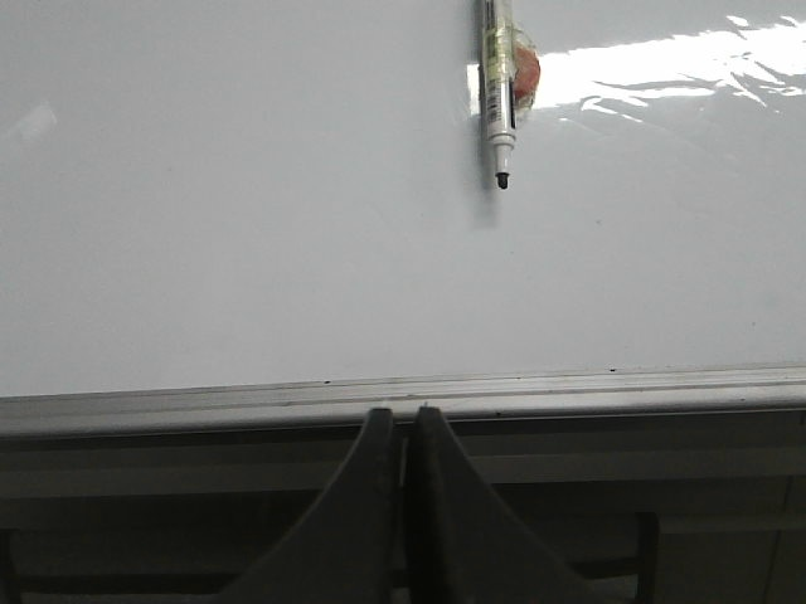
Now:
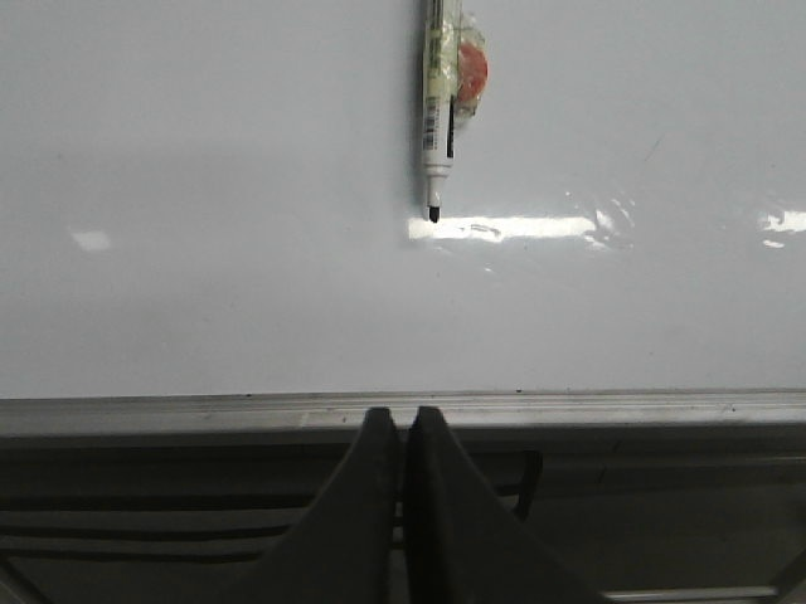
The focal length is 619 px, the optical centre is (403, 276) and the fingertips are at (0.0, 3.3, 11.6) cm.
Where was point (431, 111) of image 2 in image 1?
[493, 91]
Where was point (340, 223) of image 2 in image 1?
[414, 210]
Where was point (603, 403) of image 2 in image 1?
[712, 379]
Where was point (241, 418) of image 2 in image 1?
[320, 405]
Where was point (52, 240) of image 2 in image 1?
[157, 243]
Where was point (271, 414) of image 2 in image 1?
[350, 400]
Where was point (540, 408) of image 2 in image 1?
[640, 387]
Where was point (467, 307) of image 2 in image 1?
[547, 283]
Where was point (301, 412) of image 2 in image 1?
[381, 397]
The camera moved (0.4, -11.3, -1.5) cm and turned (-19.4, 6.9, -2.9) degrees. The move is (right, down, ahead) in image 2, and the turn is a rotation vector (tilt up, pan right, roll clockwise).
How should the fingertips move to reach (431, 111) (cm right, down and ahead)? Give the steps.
Same point in image 1: (493, 91)
Lens distortion: small
Corrected for the turn = (493, 91) rotated by (19.4, -6.9, 2.9) degrees = (443, -166)
Parallax in y = -166 - 111 = -277 px
Pixels from centre = -166 - 276 = -442 px
Depth = (focal length * move down - pixels from centre * move ahead) / parallax = (619 * (-11.3) - (-442) * (-1.5)) / (-277) = (-6994.7 - 663) / (-277) = -7657.7 / (-277) = 27.6 cm
Right of the camera = (x - centre x) * depth / focal length = (431 - 403) * 27.6 / 619 = 1.2 cm
Down from the camera = (y - centre y) * depth / focal length = (111 - 276) * 27.6 / 619 = -7.4 cm
From the fingertips = (right, down, depth) - fingertips = (1.2, -7.4, 27.6) - (0.0, 3.3, 11.6) = (1.2, -10.7, 16.0) cm
Would closing now pinch that exact spot? no
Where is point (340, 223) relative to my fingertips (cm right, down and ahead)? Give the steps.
Same point in image 1: (414, 210)
Lens distortion: small
Corrected for the turn = (414, 210) rotated by (19.4, -6.9, 2.9) degrees = (345, -21)
Parallax in y = -21 - 223 = -244 px
Pixels from centre = -21 - 276 = -297 px
Depth = (focal length * move down - pixels from centre * move ahead) / parallax = (619 * (-11.3) - (-297) * (-1.5)) / (-244) = (-6994.7 - 445.5) / (-244) = -7440.2 / (-244) = 30.5 cm
Right of the camera = (x - centre x) * depth / focal length = (340 - 403) * 30.5 / 619 = -3.1 cm
Down from the camera = (y - centre y) * depth / focal length = (223 - 276) * 30.5 / 619 = -2.6 cm
From the fingertips = (right, down, depth) - fingertips = (-3.1, -2.6, 30.5) - (0.0, 3.3, 11.6) = (-3.1, -5.9, 18.9) cm
Would closing now pinch that exact spot? no
